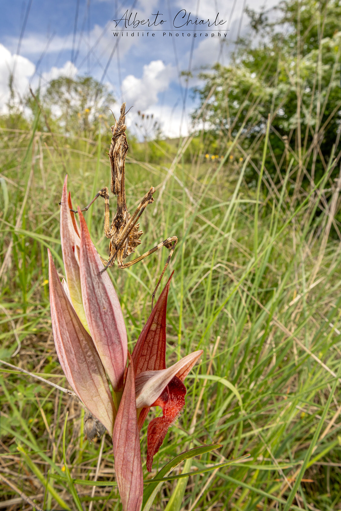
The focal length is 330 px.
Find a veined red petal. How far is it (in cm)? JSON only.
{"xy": [78, 354], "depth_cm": 7.7}
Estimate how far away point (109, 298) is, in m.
0.076
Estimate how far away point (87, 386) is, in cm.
7.8
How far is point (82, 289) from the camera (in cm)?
7.4
